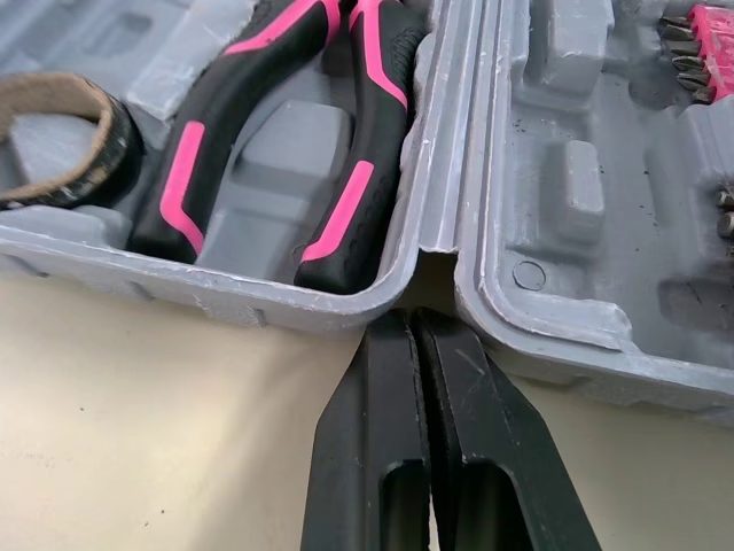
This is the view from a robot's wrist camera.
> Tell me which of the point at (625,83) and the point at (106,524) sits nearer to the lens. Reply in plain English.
The closer one is the point at (106,524).
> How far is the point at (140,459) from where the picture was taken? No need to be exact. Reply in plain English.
Depth: 0.09 metres.
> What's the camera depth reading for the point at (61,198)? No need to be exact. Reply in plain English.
Roughly 0.09 metres from the viewpoint.
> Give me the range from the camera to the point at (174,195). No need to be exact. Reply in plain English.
It's about 0.09 metres away.
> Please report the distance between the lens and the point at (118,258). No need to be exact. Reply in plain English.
0.08 metres.
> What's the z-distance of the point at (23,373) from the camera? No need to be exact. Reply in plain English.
Roughly 0.09 metres.
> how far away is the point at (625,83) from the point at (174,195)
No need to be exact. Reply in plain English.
That's roughly 0.13 metres.
